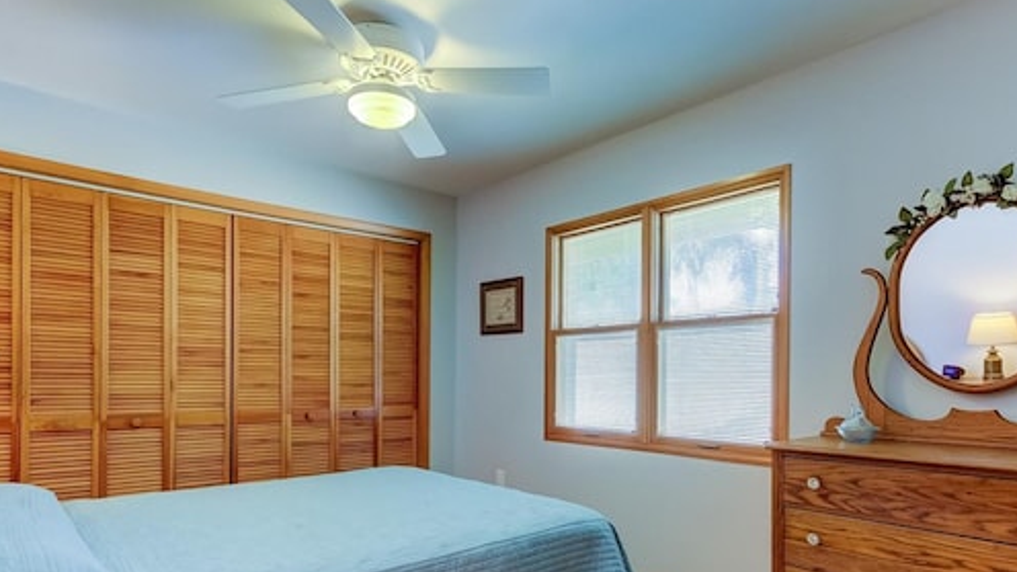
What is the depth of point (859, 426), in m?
2.197
